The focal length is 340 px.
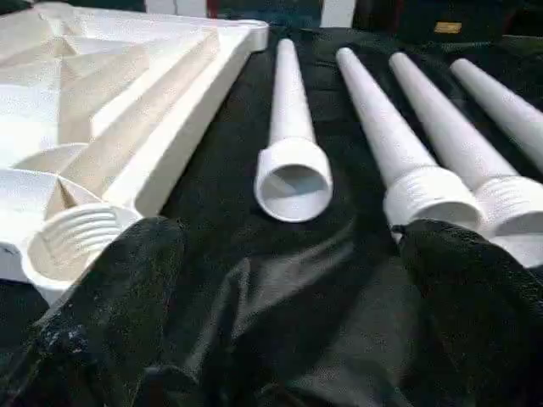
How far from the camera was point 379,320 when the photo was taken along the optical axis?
0.677ft

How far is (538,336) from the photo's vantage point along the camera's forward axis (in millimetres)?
57

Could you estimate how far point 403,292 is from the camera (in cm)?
22.3

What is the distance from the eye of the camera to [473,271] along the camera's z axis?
69 millimetres

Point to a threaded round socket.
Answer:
(71, 241)

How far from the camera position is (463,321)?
7.1 cm
